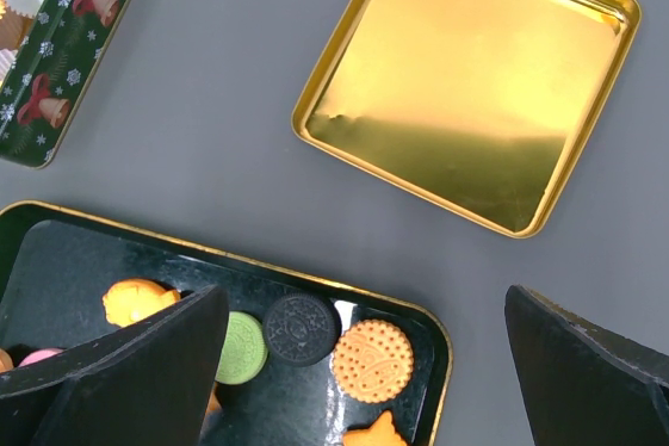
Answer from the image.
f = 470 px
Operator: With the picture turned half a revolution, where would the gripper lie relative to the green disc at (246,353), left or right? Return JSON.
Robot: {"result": "left"}
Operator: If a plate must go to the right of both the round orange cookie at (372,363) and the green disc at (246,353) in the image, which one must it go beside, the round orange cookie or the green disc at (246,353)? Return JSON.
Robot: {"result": "the round orange cookie"}
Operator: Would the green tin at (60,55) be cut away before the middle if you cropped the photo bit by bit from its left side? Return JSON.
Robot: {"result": "yes"}
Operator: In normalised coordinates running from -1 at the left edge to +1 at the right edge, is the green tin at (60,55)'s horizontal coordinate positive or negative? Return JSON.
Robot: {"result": "negative"}
